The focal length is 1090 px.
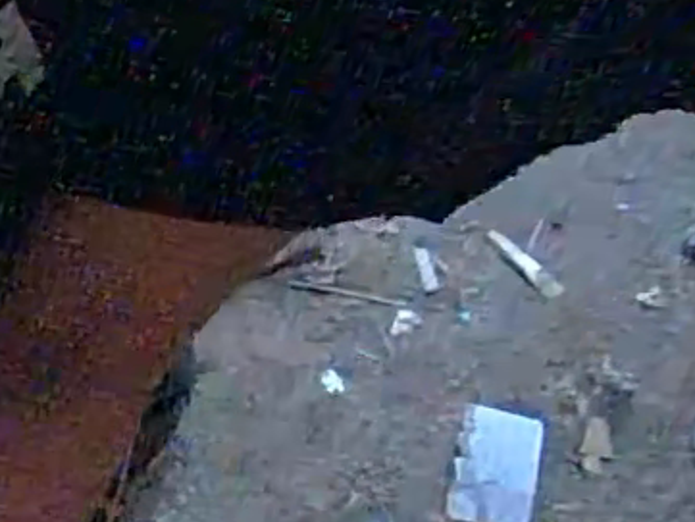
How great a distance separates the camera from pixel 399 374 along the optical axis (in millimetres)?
758

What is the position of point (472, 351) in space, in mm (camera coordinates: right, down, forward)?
(87, 64, 784)

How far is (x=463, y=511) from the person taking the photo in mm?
738

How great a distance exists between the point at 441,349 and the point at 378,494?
0.386 ft

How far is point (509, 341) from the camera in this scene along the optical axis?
77.9 centimetres

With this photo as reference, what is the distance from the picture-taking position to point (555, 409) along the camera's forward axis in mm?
772

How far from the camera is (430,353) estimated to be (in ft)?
2.571

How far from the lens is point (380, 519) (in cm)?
71.9

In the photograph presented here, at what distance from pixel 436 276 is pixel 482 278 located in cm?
3.2

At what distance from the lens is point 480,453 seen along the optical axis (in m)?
0.750

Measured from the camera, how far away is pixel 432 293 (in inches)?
31.29

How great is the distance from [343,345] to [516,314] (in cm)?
12.2

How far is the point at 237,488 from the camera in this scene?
729 millimetres

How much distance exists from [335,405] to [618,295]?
0.228 metres

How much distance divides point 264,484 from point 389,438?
0.090 meters

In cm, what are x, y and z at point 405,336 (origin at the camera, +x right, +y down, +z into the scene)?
(4.0, 5.3, 78.1)

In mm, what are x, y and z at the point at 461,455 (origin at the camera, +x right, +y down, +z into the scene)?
(76, 132, 750)
